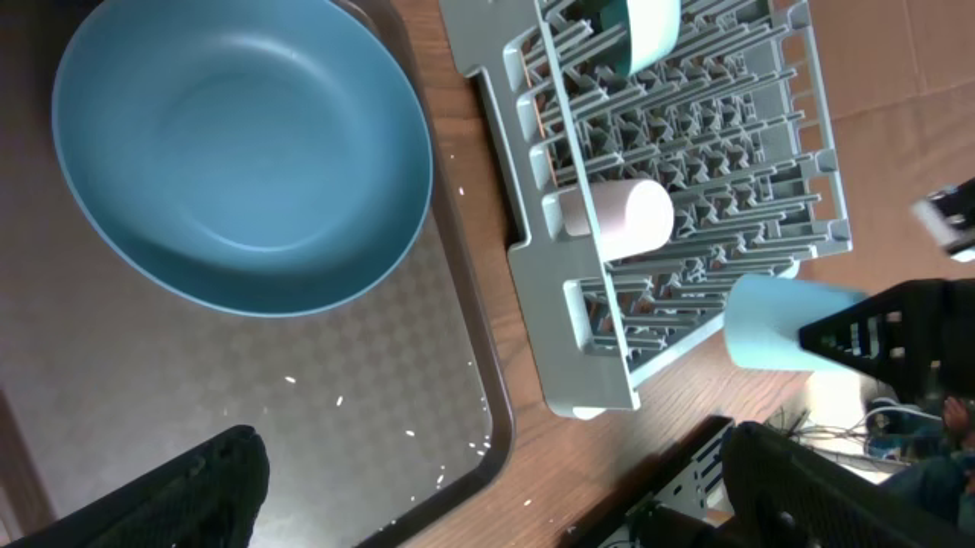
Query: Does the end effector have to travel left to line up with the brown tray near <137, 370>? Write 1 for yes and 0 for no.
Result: 1
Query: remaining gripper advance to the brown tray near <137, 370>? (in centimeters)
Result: 15.7
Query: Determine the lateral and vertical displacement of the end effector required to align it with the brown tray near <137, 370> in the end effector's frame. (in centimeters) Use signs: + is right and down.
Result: -20.2, 10.1
